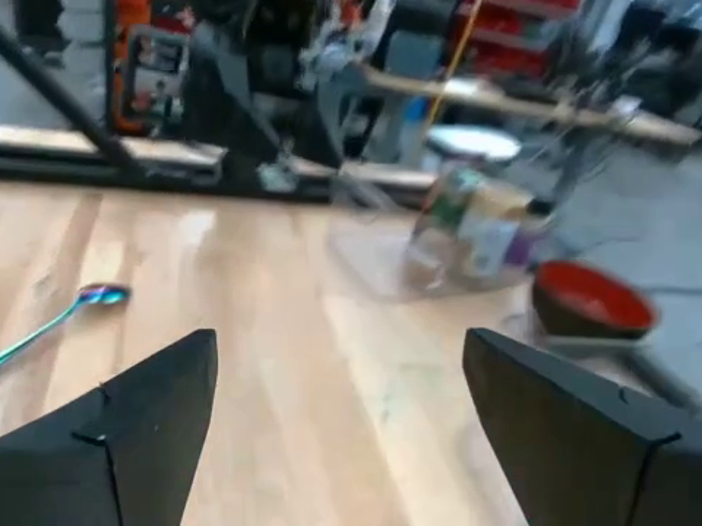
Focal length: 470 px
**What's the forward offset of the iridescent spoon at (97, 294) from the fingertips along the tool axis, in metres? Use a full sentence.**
The forward distance from the fingertips along the tool axis to the iridescent spoon at (97, 294) is 0.28 m.

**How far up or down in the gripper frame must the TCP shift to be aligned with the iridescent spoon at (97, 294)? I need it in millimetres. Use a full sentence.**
For the arm to point straight at the iridescent spoon at (97, 294), its up/down shift in the gripper's frame is 111 mm down.

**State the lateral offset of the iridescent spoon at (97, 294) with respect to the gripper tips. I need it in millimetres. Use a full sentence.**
The off-center distance of the iridescent spoon at (97, 294) from the gripper centerline is 182 mm left.

